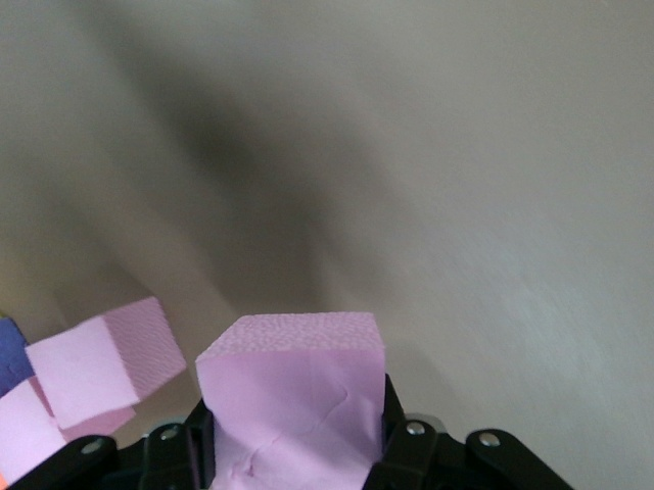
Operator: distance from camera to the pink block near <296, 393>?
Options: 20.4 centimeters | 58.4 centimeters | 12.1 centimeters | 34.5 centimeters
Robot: 12.1 centimeters
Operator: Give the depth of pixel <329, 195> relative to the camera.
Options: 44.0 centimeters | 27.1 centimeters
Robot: 27.1 centimeters
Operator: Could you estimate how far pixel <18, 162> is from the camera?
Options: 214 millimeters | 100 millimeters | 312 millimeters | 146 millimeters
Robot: 312 millimeters
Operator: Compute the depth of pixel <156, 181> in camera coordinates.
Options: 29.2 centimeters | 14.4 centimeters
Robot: 29.2 centimeters
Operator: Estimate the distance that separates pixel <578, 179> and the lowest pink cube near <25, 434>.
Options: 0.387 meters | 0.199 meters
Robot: 0.387 meters
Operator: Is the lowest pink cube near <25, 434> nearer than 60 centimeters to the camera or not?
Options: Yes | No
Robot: Yes
